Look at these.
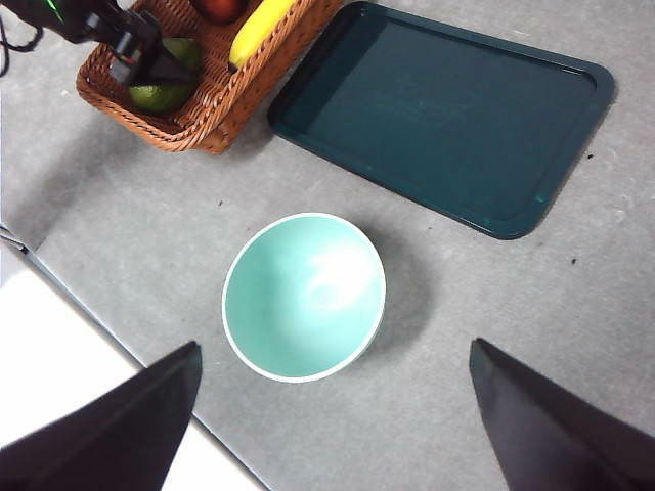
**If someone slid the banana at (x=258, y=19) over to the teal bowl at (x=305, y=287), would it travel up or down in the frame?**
down

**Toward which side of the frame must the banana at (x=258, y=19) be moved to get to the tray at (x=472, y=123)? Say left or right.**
right

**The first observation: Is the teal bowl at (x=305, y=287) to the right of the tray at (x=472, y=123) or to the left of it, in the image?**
left

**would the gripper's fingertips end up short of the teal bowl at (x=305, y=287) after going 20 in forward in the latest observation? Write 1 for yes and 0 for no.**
0

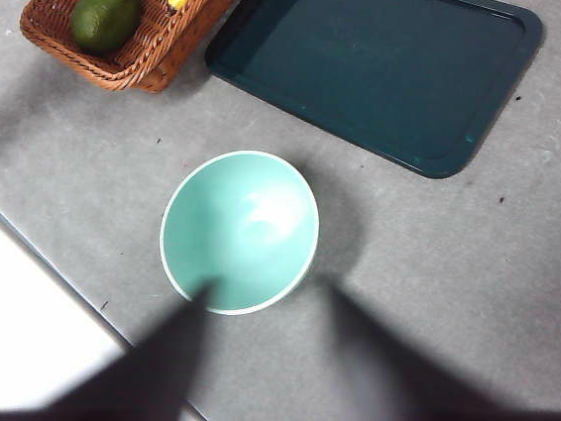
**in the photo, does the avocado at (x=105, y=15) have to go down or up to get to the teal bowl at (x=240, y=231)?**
down

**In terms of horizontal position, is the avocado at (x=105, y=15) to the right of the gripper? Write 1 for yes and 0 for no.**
0

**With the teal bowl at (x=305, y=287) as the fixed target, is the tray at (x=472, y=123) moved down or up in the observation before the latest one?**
down

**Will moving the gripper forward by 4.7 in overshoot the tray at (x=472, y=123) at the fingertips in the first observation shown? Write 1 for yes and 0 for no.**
0

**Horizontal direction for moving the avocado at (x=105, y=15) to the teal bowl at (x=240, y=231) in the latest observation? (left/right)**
right

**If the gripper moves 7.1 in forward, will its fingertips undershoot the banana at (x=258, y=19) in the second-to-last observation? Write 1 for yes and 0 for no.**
1

